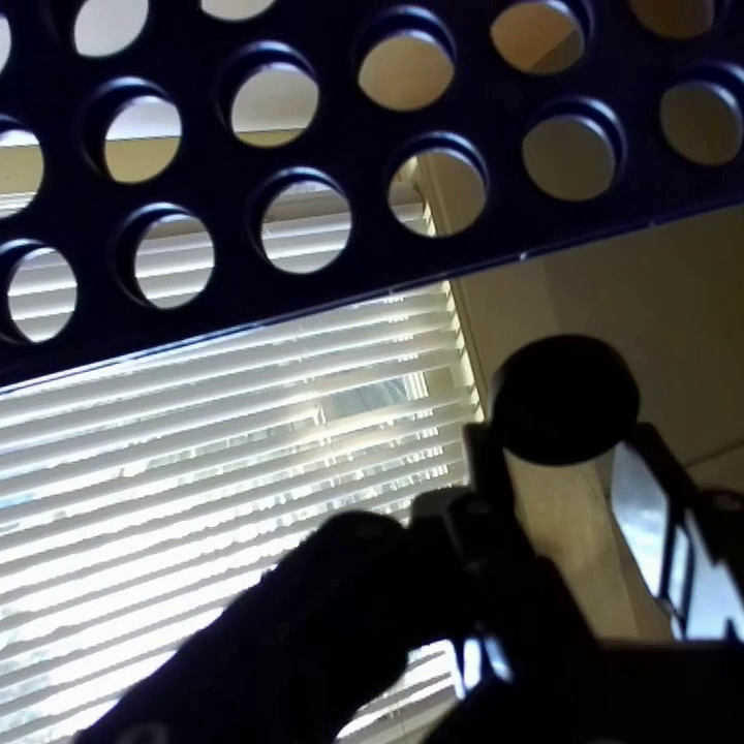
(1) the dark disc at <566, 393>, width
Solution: approximately 1.3 inches
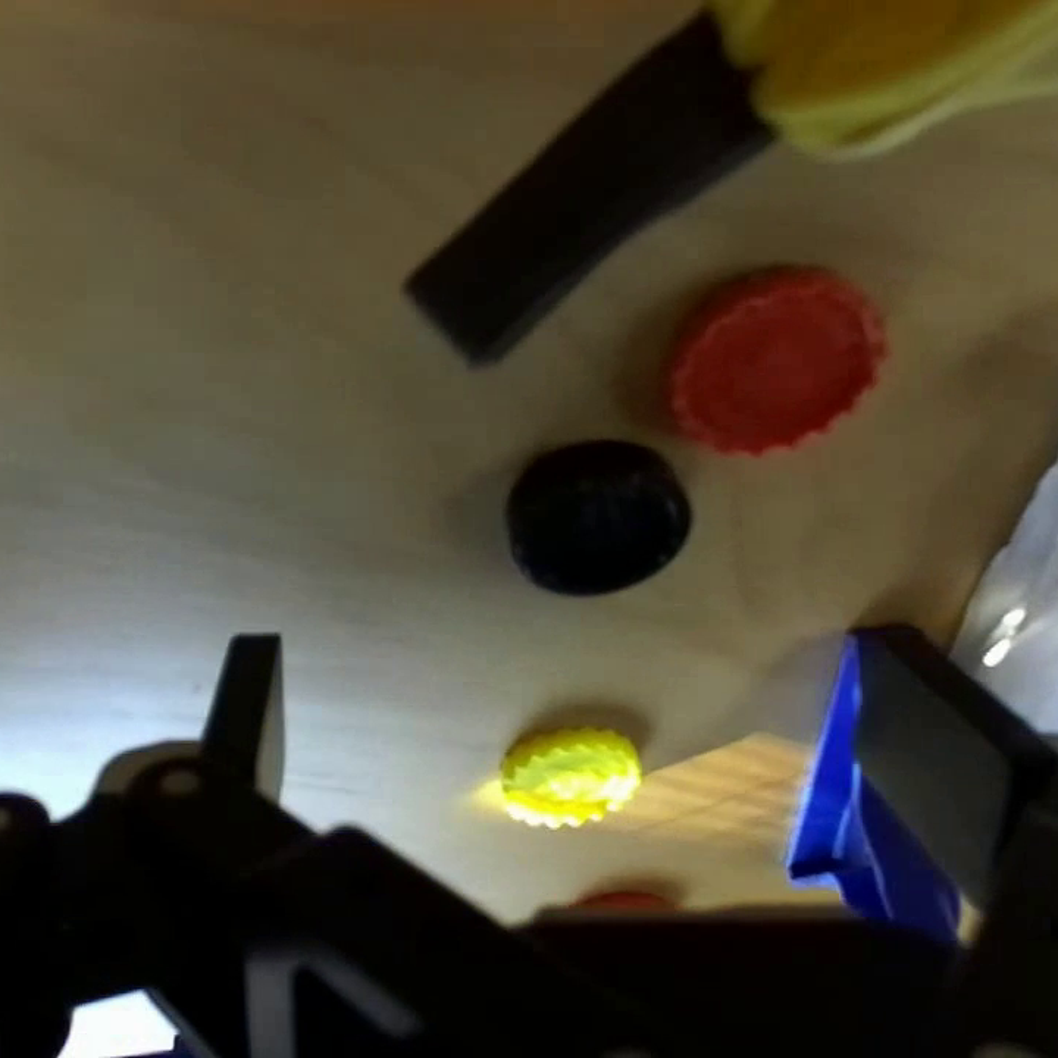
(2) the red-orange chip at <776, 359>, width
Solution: approximately 1.3 inches
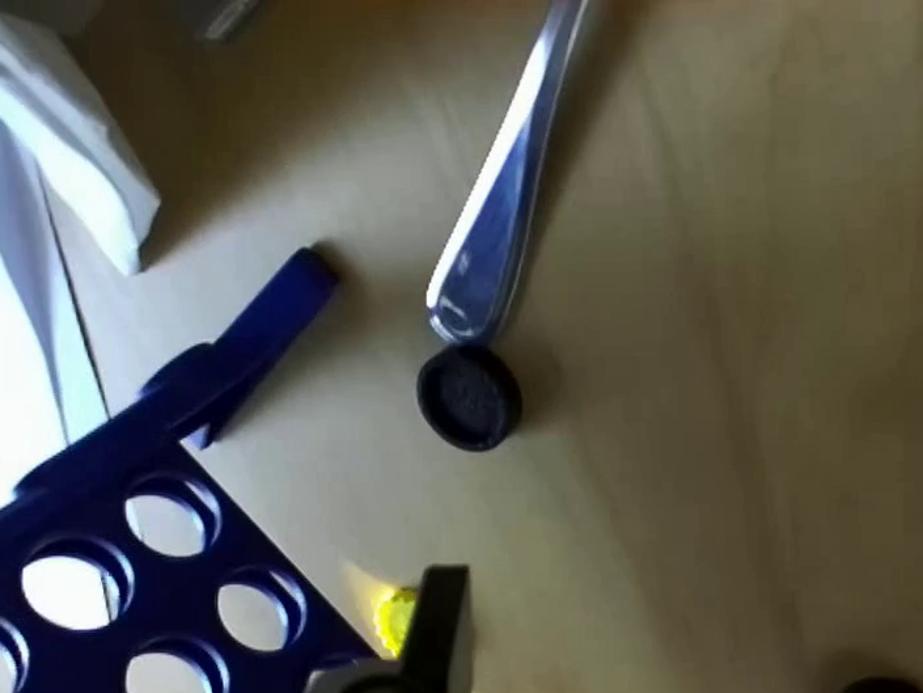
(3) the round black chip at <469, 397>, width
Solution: approximately 1.2 inches
